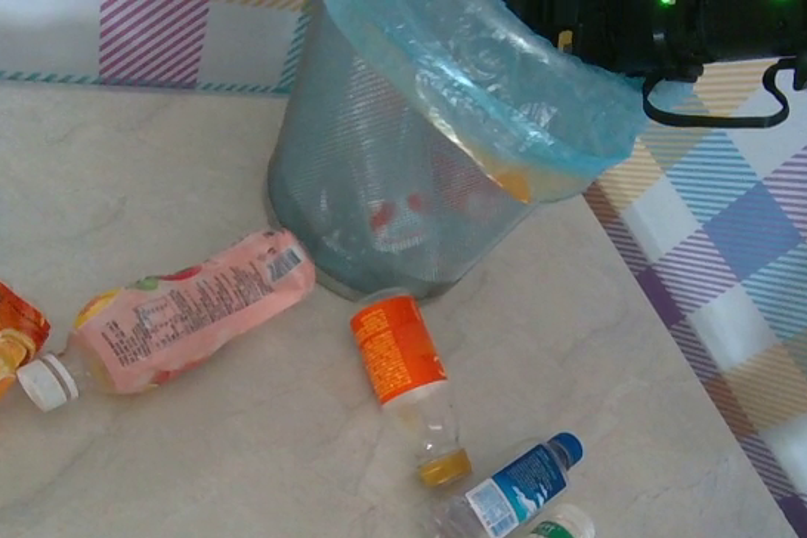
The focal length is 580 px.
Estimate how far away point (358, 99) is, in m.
0.36
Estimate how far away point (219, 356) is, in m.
0.44
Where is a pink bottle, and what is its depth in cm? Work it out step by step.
Location: (142, 333)
Endpoints: (20, 383), (312, 266)
Size in pixels = sqrt((312 - 20)^2 + (383 - 266)^2) = 315 px
Real size: about 20.6 cm
Distance = focal length * real size / size in pixels = 580 * 20.6 / 315 = 37.9 cm
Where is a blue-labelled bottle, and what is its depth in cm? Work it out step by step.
Location: (473, 521)
Endpoints: (496, 474), (525, 521)
Size in pixels = sqrt((525 - 496)^2 + (521 - 474)^2) = 55 px
Real size: about 4.2 cm
Distance = focal length * real size / size in pixels = 580 * 4.2 / 55 = 44.3 cm
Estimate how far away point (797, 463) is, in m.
0.72
